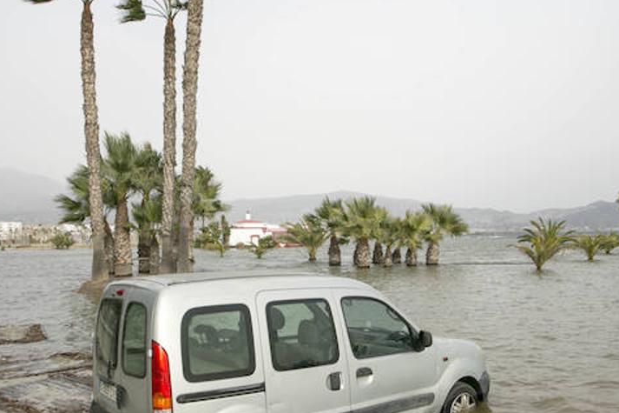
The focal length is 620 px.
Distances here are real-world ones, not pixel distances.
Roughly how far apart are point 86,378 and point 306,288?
17.0ft

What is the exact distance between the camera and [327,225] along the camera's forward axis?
1705 inches

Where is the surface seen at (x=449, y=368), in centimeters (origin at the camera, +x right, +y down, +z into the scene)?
(159, 187, 709)

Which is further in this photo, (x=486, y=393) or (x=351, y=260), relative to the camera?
(x=351, y=260)

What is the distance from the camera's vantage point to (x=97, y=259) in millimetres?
27007

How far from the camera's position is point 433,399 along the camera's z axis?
6.81 metres

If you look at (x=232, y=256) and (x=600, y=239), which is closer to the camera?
(x=600, y=239)

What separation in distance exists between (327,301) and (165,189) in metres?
18.3

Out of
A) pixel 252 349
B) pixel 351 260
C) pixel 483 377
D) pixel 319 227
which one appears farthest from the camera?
pixel 351 260

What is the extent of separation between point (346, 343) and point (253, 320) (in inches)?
43.4

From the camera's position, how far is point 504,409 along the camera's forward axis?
8.14 metres

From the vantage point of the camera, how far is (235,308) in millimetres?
5216

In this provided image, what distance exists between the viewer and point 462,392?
731cm

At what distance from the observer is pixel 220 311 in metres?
5.13

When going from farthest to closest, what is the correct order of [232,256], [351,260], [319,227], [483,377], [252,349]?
[232,256], [351,260], [319,227], [483,377], [252,349]

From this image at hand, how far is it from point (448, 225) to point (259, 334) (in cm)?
3863

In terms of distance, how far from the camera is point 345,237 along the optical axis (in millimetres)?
41638

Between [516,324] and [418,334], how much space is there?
10364mm

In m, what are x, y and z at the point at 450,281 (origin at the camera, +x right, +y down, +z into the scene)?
(6.83, 3.72, 30.54)

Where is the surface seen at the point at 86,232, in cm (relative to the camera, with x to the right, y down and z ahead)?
(-1401, 167, 3775)

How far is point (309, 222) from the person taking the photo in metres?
45.8

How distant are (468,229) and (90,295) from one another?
2637 centimetres

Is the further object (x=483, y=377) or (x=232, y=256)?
(x=232, y=256)
